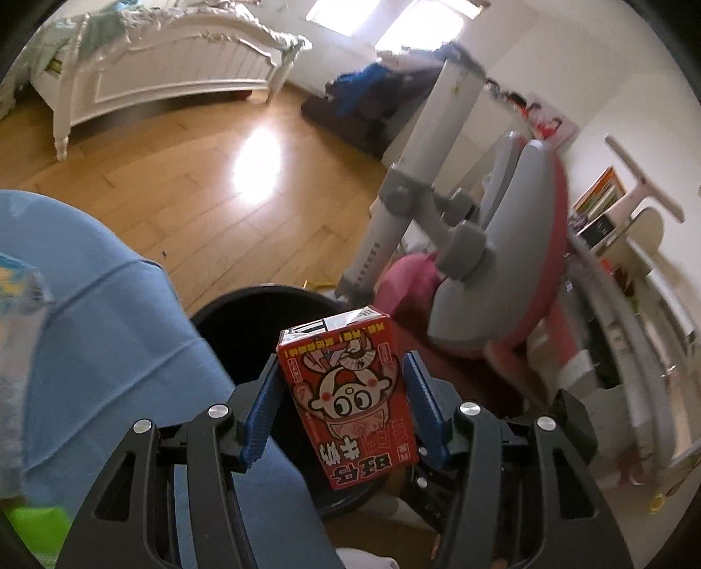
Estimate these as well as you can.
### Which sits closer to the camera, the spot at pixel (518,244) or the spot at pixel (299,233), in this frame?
the spot at pixel (518,244)

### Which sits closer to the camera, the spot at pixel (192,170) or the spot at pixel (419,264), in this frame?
the spot at pixel (419,264)

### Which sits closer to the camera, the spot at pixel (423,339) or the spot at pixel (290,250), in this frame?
the spot at pixel (423,339)

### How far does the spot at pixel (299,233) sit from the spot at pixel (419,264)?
about 0.642m

